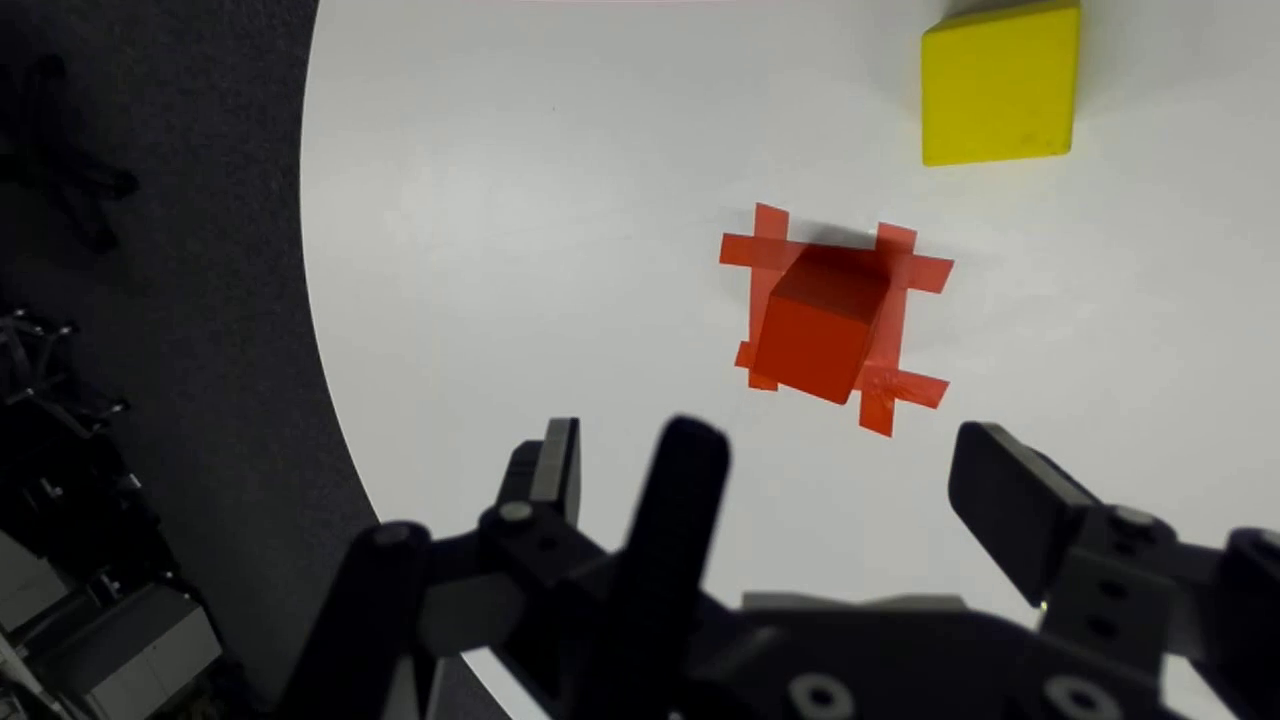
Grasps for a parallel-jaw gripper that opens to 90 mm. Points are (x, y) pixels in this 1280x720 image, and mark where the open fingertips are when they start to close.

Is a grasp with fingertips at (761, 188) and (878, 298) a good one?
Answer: No

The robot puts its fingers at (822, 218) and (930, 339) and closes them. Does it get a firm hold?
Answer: No

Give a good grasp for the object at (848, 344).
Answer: [[758, 304], [895, 346]]

